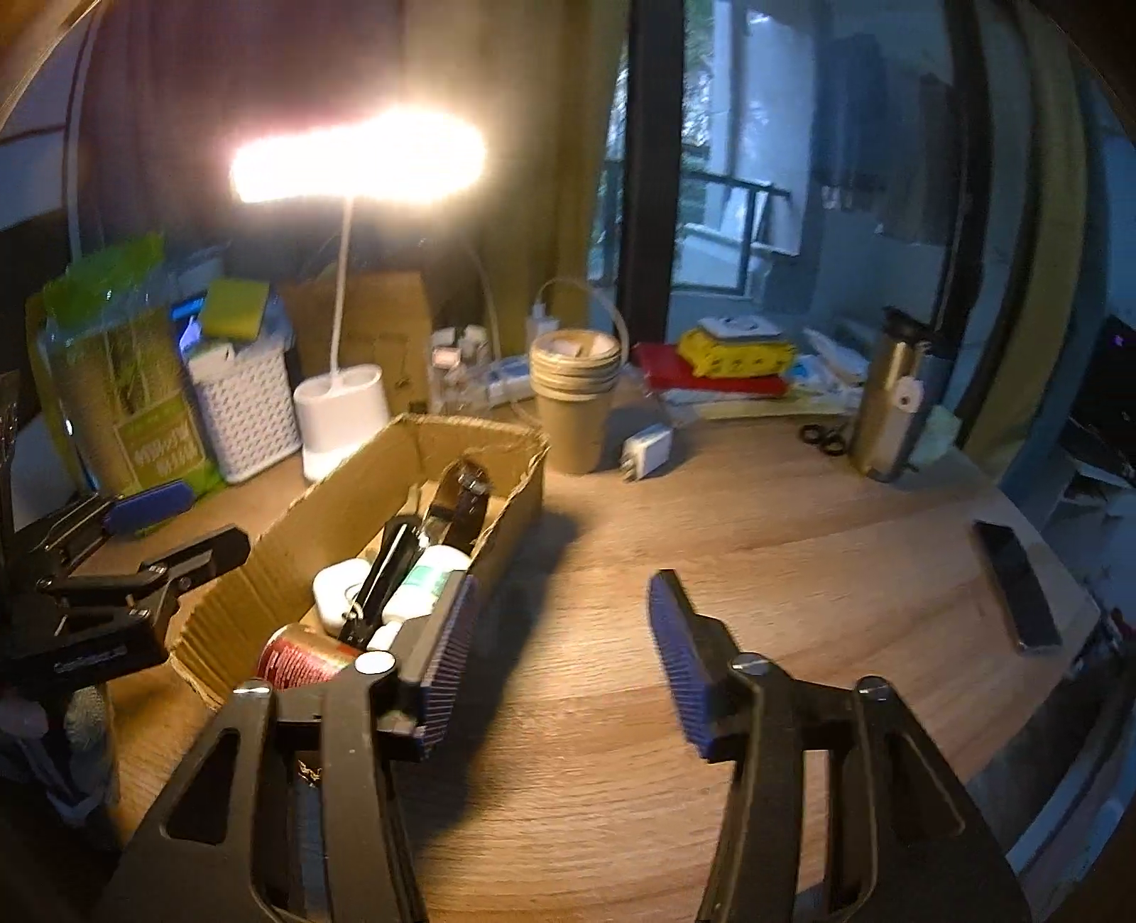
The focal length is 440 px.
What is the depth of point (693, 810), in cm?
16.1
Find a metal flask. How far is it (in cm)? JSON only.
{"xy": [888, 405], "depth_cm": 32.9}
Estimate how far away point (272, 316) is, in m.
0.38
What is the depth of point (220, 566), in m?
0.14
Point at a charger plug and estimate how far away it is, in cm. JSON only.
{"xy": [645, 450], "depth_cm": 37.2}
